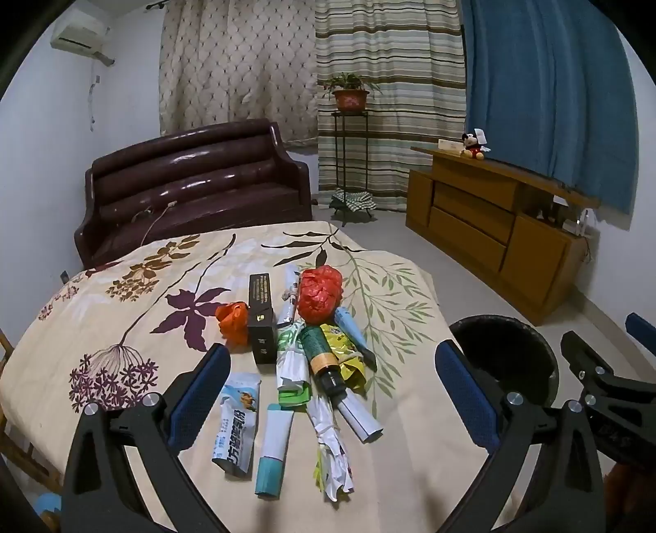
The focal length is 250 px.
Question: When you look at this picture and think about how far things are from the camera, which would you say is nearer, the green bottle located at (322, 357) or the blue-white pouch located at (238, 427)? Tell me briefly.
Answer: Pretty sure it's the blue-white pouch.

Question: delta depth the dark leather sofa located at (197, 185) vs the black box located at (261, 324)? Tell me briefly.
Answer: About 155.0 centimetres further away.

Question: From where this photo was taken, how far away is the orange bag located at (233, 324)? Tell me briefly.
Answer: Estimated at 24.0 centimetres.

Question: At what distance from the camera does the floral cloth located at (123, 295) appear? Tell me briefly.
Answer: Roughly 32.8 centimetres.

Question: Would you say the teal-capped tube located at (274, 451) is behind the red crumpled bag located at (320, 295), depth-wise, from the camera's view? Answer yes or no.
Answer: no

